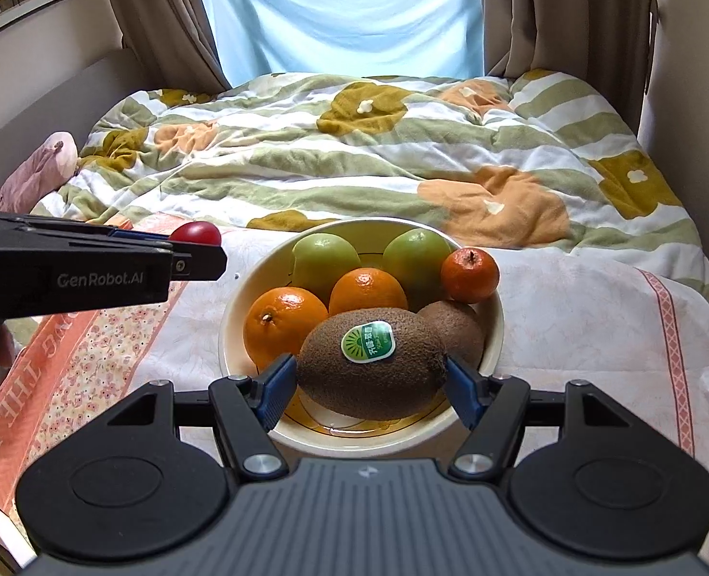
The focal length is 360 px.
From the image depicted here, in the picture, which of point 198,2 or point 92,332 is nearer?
point 92,332

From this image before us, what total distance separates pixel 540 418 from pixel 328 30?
1.548m

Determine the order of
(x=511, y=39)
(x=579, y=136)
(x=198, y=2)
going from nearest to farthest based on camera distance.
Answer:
(x=579, y=136) → (x=511, y=39) → (x=198, y=2)

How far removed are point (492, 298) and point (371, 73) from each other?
1363mm

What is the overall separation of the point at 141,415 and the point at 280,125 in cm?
99.2

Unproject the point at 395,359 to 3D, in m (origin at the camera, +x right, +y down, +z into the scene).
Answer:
(0.014, 0.024, 0.120)

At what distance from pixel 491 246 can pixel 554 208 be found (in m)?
0.152

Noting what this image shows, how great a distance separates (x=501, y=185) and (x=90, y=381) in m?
0.726

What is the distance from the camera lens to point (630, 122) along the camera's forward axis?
0.899 metres

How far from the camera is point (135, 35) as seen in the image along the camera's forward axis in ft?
3.621

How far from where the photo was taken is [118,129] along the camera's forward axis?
102.8 centimetres

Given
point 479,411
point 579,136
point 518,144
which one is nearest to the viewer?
point 479,411

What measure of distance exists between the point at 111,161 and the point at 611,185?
1.355 m

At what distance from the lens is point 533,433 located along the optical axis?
0.620ft

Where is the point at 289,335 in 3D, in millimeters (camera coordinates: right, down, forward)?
(-40, 29, 219)

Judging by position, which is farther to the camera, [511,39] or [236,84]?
[236,84]

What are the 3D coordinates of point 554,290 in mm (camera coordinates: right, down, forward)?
(168, 3, 270)

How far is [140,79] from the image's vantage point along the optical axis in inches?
48.03

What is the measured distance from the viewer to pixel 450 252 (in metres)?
0.255

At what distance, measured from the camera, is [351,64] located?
4.159 feet

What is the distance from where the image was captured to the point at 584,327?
9.55 inches

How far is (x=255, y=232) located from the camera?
1.286ft

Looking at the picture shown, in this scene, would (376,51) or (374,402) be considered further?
(376,51)
